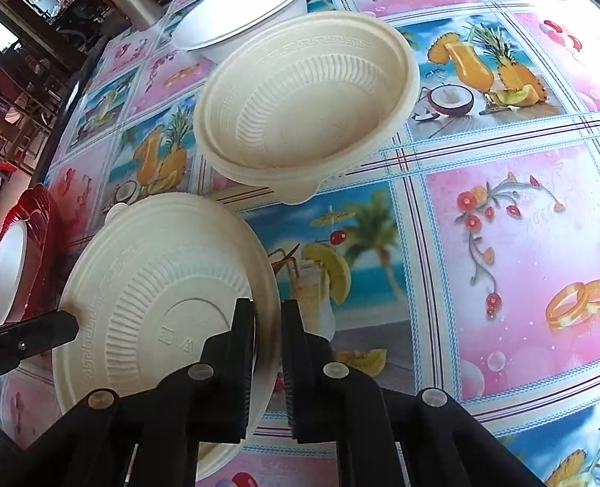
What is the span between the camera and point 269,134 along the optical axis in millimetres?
229

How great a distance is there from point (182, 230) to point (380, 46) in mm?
168

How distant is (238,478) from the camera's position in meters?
0.146

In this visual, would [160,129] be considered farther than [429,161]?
Yes

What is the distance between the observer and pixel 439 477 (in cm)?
4.8

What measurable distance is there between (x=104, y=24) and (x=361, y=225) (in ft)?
18.085

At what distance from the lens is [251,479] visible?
144 millimetres

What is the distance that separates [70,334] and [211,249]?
101 mm

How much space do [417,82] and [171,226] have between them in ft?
0.495

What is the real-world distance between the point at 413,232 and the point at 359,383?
115 mm

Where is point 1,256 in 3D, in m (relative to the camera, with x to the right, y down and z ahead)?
(-0.360, 0.023, 0.271)

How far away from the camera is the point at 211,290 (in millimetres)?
174

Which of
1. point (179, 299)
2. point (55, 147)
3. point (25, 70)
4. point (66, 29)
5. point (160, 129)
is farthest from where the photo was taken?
point (66, 29)

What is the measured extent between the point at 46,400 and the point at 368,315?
11.88 inches

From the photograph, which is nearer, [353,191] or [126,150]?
[353,191]

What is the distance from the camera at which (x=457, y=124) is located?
7.25 inches

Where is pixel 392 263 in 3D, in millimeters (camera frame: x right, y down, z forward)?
(50, 11, 172)

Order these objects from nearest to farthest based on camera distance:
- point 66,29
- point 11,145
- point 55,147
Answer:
point 55,147 < point 11,145 < point 66,29

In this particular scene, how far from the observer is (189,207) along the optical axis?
145mm

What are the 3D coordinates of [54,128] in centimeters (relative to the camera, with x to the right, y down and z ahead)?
(-45.9, -21.4, 45.4)

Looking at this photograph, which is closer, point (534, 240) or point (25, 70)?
point (534, 240)

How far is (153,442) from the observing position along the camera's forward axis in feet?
0.170

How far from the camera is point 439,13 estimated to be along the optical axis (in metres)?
0.221
